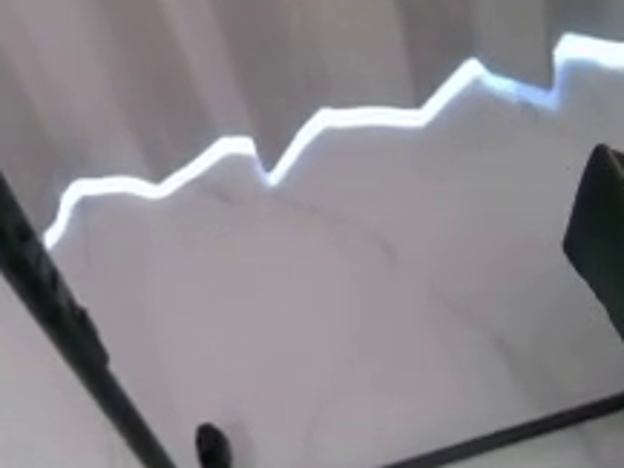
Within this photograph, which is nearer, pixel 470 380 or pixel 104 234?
pixel 470 380

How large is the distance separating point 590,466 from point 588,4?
0.644 m

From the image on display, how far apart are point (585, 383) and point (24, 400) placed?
710 millimetres

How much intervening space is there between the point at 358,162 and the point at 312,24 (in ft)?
0.737

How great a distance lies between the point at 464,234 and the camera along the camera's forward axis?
1.308m

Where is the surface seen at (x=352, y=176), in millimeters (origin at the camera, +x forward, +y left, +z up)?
(1391, -52, 83)

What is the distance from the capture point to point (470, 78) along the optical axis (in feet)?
4.694

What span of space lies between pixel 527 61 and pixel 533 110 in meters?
0.071

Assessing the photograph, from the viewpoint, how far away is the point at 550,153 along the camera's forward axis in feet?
4.474

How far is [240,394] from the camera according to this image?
47.78 inches

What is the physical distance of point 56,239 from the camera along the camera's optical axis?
1400mm

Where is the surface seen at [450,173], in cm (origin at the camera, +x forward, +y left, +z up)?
(137.1, -18.6, 8.5)

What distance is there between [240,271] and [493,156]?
0.390 m

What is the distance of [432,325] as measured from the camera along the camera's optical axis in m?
1.230

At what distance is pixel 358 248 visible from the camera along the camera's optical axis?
1.320 meters

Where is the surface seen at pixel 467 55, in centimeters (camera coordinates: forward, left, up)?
(139.5, -21.5, 25.6)

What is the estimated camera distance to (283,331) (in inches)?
49.63

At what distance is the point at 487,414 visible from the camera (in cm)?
114.4

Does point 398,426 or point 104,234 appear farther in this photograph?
point 104,234

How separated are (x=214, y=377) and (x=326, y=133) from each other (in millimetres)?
419
